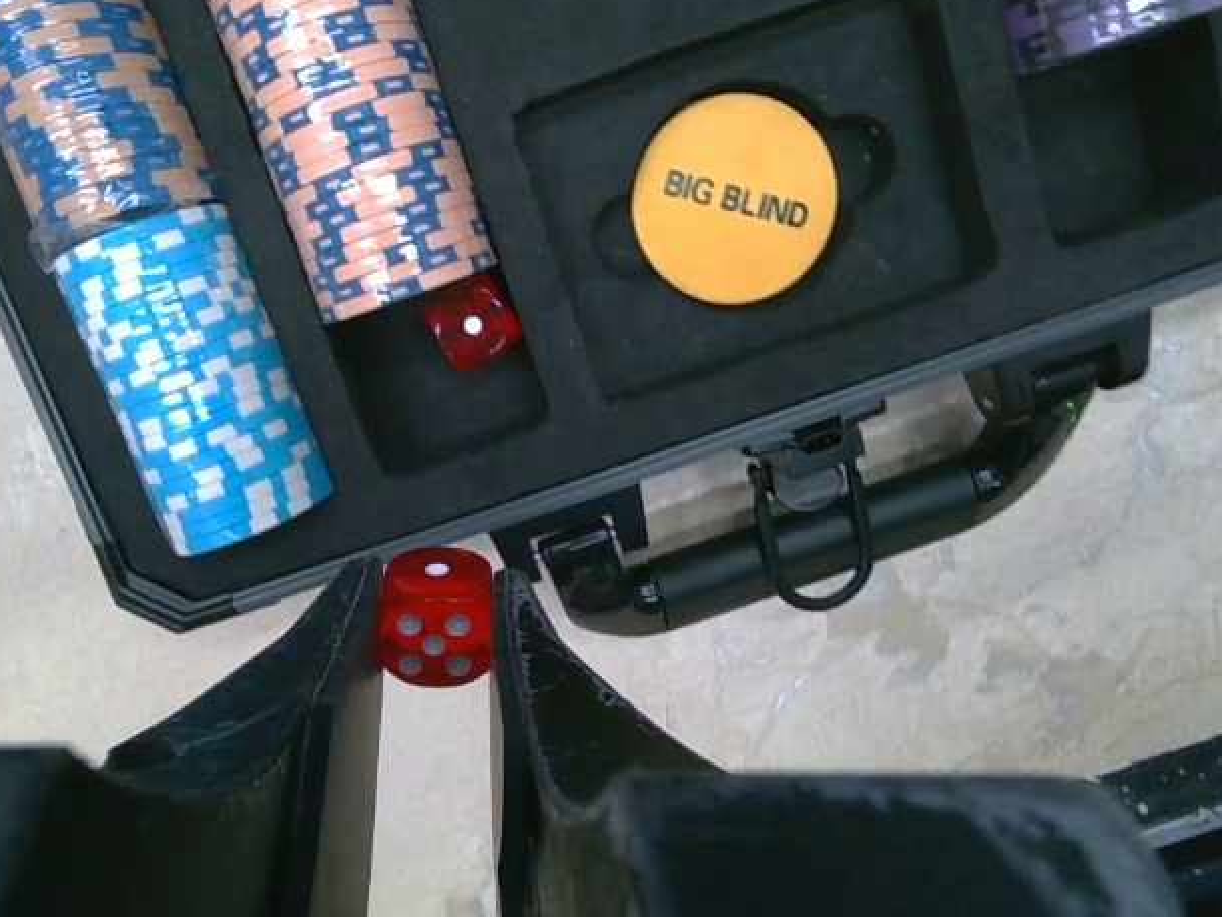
What would you say the width of the yellow disc at [737, 185] is? 48 millimetres
Which of these two is further from the camera: the yellow disc at [737, 185], the red die at [434, 594]? the yellow disc
What depth would a depth sensor at the camera report for the black case at [1084, 189]? 206 millimetres
In the actual world, the yellow disc at [737, 185] is how far from the black case at [1084, 189]? 86 millimetres
